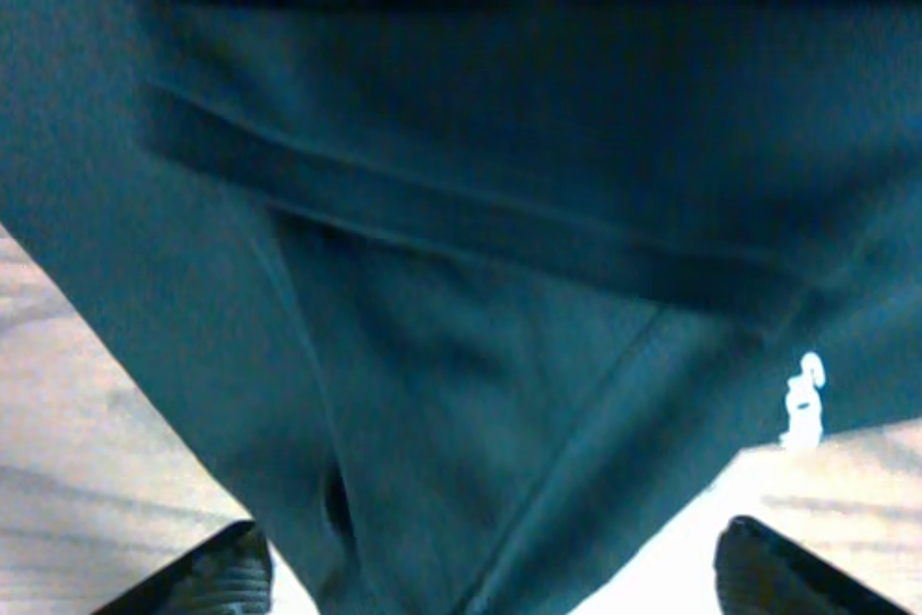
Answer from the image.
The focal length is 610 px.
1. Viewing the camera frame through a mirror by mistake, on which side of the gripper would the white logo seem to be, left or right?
left
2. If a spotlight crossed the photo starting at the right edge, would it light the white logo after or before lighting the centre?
before
